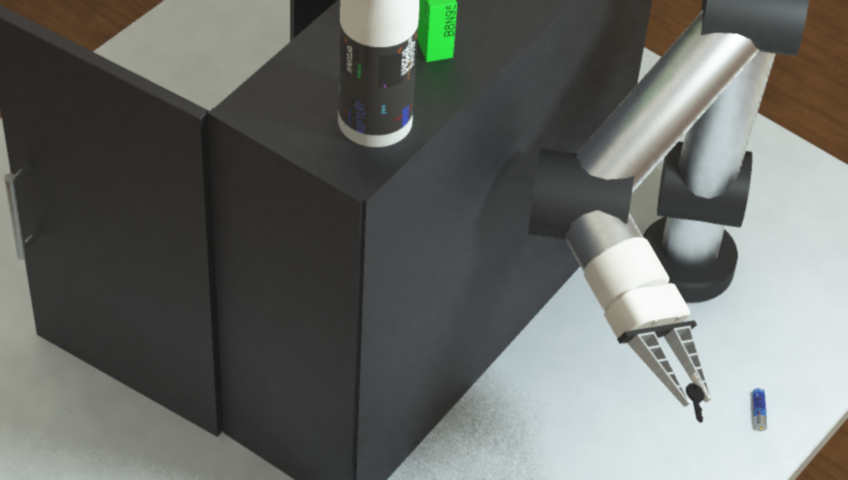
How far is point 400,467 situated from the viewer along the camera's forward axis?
87.40 inches

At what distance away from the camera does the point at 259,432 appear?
2.185 metres

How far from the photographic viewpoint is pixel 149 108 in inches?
74.15

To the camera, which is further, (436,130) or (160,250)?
(160,250)

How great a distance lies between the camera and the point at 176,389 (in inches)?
87.07

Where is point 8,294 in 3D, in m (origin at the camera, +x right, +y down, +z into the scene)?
(-0.480, 0.063, 2.351)

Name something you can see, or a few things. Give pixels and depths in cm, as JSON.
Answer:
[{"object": "key", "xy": [697, 397], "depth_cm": 194.1}]

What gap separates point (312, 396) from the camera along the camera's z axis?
81.25 inches

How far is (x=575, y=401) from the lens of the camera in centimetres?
228.9

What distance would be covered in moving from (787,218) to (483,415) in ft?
1.594

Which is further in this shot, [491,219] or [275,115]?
[491,219]

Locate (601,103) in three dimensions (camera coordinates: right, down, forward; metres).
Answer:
(0.191, -0.147, 2.193)

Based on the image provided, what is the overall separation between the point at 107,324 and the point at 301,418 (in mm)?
253

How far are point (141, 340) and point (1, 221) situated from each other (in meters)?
0.337

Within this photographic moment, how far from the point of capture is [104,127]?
194.7 centimetres

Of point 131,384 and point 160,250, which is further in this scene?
point 131,384

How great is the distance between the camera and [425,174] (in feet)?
6.156

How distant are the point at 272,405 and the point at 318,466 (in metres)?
0.084
